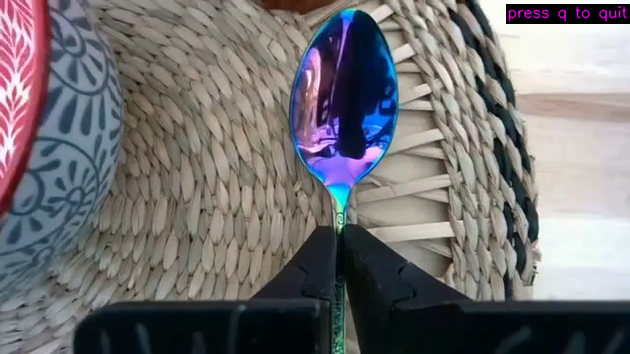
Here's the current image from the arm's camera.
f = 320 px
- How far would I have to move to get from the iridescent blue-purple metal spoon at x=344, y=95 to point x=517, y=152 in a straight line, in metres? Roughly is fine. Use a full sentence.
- The Euclidean distance from the iridescent blue-purple metal spoon at x=344, y=95 to point x=517, y=152 measures 0.07 m.
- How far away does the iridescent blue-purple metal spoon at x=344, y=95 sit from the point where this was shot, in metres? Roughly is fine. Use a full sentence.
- The z-distance from the camera to the iridescent blue-purple metal spoon at x=344, y=95 is 0.10 m.
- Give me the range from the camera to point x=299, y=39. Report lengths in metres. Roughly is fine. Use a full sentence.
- From the viewpoint of this photo, point x=299, y=39 is 0.12 m away.
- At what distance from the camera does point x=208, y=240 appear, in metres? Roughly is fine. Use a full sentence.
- In this image, the depth of point x=208, y=240 is roughly 0.11 m.
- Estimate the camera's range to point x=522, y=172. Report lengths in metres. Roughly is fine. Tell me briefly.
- Point x=522, y=172 sits 0.11 m from the camera.
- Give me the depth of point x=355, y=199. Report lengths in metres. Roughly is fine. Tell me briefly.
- Point x=355, y=199 has a depth from the camera of 0.12 m.
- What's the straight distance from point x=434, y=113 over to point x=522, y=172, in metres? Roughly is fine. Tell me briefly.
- The distance from point x=434, y=113 to point x=522, y=172 is 0.04 m.
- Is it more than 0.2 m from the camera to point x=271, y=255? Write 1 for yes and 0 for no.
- 0
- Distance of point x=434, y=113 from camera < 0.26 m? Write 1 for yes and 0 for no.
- 1
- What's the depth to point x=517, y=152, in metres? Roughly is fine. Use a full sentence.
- From the viewpoint of this photo, point x=517, y=152 is 0.11 m away.
